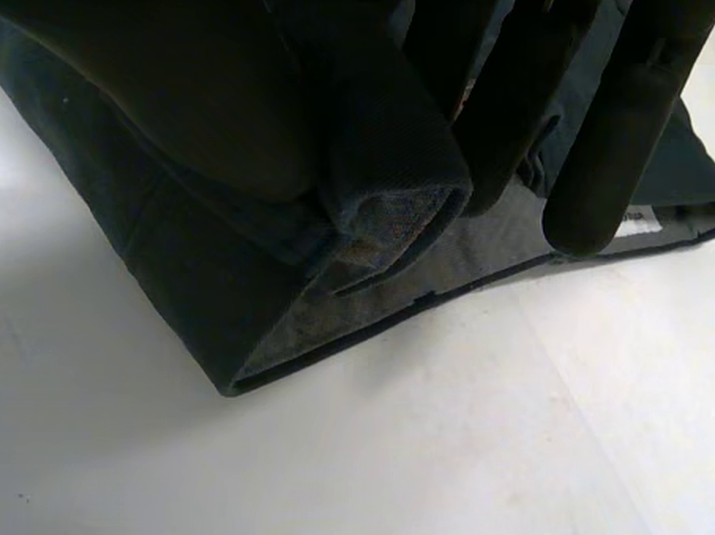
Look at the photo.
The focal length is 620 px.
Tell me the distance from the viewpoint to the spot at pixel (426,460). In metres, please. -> 0.188
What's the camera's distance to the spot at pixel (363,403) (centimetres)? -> 18.5
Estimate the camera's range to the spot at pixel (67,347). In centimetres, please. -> 15.2
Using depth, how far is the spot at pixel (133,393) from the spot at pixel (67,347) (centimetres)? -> 1.9
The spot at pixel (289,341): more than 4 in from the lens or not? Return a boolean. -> true
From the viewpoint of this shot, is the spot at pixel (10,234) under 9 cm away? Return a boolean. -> false
